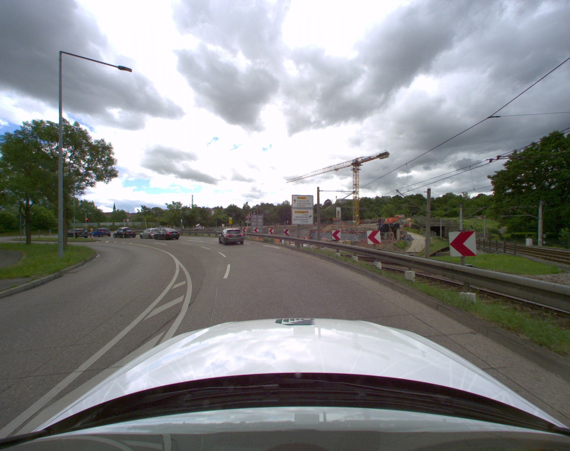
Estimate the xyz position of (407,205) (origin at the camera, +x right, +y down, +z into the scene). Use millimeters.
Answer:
(10281, -1672, 19732)

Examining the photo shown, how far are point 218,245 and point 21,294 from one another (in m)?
16.1

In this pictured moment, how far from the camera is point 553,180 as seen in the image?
4221 cm

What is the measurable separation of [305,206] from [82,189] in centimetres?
1824

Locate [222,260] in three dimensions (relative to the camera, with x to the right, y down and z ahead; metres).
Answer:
(-3.01, 1.71, 11.68)

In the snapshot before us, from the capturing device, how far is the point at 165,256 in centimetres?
1472

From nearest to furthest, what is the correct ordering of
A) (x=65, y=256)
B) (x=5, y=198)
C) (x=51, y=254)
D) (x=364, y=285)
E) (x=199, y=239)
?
(x=364, y=285)
(x=65, y=256)
(x=51, y=254)
(x=5, y=198)
(x=199, y=239)

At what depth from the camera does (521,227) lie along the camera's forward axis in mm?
65715

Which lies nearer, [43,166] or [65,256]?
[65,256]

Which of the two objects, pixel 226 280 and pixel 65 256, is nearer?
pixel 226 280

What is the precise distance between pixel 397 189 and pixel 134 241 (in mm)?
32846

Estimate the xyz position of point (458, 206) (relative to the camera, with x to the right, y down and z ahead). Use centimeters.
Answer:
(2865, -313, 3851)

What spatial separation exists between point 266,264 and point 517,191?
6312 cm

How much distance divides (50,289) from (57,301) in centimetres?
197

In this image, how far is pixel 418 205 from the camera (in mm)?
19877

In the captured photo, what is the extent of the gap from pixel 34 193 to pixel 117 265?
9859mm

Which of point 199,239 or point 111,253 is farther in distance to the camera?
point 199,239

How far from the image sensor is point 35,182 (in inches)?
729

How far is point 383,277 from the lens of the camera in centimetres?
626

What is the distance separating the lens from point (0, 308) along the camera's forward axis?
539 centimetres

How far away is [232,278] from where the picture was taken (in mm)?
7519

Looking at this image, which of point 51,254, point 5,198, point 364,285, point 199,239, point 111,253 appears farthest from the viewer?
point 199,239

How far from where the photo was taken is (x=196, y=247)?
68.2 ft
